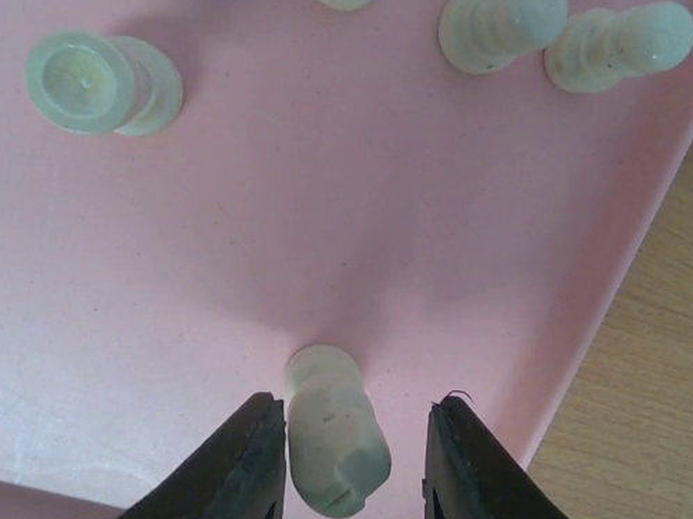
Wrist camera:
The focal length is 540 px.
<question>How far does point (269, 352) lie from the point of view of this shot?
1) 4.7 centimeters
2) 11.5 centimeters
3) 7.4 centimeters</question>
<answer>2)</answer>
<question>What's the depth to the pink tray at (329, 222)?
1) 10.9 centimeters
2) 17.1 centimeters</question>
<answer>1)</answer>
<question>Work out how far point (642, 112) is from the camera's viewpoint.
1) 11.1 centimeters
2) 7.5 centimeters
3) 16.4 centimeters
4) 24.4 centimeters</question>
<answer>1)</answer>
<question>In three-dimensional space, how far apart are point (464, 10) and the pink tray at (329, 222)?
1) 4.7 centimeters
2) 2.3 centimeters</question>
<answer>1)</answer>
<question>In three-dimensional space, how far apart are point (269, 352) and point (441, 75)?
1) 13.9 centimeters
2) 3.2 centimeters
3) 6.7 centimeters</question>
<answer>3)</answer>
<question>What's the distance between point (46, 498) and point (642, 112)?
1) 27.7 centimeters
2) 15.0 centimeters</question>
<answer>2)</answer>
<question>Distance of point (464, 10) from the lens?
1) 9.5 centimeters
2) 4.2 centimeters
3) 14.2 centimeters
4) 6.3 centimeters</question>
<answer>1)</answer>
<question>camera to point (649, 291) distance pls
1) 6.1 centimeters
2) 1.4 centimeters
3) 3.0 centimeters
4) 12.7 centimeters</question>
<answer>4)</answer>
